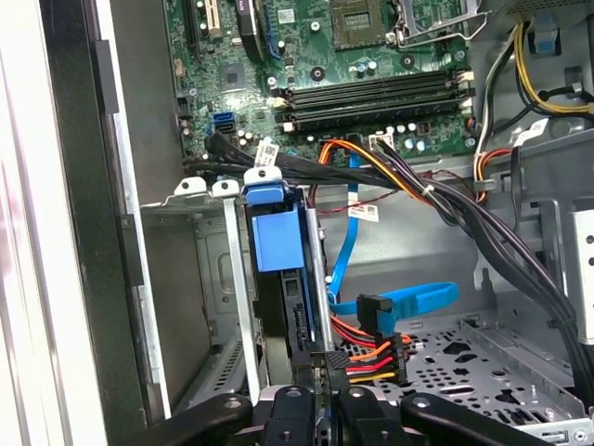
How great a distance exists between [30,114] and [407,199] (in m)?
0.352

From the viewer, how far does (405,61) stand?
0.999ft

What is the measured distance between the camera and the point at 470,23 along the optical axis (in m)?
0.289

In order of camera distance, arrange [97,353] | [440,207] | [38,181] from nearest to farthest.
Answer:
[97,353] < [440,207] < [38,181]

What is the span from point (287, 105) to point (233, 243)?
0.163 meters

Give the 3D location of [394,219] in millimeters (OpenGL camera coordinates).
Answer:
(89, 7, -328)

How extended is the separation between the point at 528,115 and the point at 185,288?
0.318 m

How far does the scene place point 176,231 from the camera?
0.276m

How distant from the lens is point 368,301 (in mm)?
202

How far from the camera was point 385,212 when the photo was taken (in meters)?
0.328

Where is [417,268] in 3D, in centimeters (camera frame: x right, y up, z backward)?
(10.9, -3.7, -32.8)

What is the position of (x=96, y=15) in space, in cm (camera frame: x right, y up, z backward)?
(-8.6, 9.2, -15.9)

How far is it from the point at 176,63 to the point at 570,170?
0.292 metres

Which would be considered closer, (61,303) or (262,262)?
(262,262)

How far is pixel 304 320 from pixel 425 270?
0.612ft

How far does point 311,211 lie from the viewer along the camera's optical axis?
0.181 m

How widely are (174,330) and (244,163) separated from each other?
118 mm

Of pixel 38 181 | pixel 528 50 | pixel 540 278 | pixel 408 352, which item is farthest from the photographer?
pixel 38 181

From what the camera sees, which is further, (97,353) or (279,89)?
(279,89)

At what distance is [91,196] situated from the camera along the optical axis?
0.156 m

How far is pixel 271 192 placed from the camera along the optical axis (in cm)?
16.8

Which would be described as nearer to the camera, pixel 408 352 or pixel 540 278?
pixel 540 278

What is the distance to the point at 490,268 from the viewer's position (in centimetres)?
26.8
